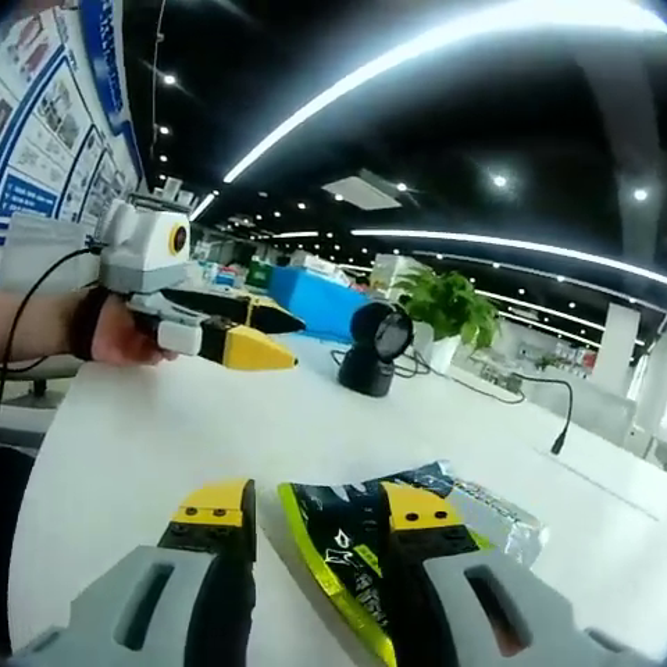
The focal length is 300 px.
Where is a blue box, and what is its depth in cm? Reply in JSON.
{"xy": [325, 305], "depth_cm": 73.6}
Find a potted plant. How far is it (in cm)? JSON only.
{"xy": [445, 302], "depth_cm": 80.8}
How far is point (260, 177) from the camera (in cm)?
462.0
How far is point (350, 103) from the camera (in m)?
2.264
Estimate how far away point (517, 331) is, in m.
4.797
